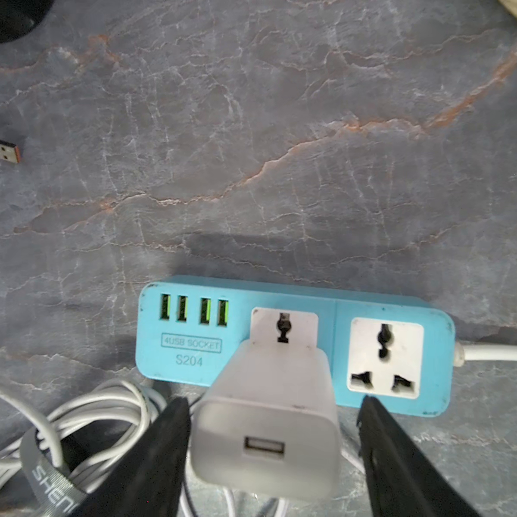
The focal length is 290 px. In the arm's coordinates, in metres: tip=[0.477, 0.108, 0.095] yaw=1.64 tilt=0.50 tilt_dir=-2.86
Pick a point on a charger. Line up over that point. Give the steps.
Charger: at (265, 446)
Where the gripper would land: (270, 419)
Error right in the image ~ 0.000 m
Error up in the image ~ -0.001 m
Image right, in the arm's axes = (cos(yaw), sin(yaw)) = (cos(1.64), sin(1.64)) = (-0.069, 0.998)
Image up, in the arm's axes = (-sin(yaw), cos(yaw)) = (-0.998, -0.069)
Move = error right * image right + error up * image up = 0.000 * (-0.069, 0.998) + (-0.001) * (-0.998, -0.069) = (0.001, 0.000) m
New position = tip + move = (0.477, 0.108) + (0.001, 0.000) = (0.478, 0.108) m
Length of the move = sqrt(0.001**2 + 0.000**2) = 0.001 m
Already lined up (within 0.02 m)? 0.001 < 0.02, so yes
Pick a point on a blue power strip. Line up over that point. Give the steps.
Blue power strip: at (196, 311)
Where the gripper would land: (270, 419)
Error right in the image ~ -0.044 m
Error up in the image ~ 0.024 m
Image right, in the arm's axes = (cos(yaw), sin(yaw)) = (cos(1.64), sin(1.64)) = (-0.069, 0.998)
Image up, in the arm's axes = (-sin(yaw), cos(yaw)) = (-0.998, -0.069)
Move = error right * image right + error up * image up = -0.044 * (-0.069, 0.998) + 0.024 * (-0.998, -0.069) = (-0.021, -0.046) m
New position = tip + move = (0.477, 0.108) + (-0.021, -0.046) = (0.456, 0.062) m
Length of the move = sqrt((-0.021)**2 + (-0.046)**2) = 0.051 m
Already lined up (within 0.02 m)? 0.051 >= 0.02, so no
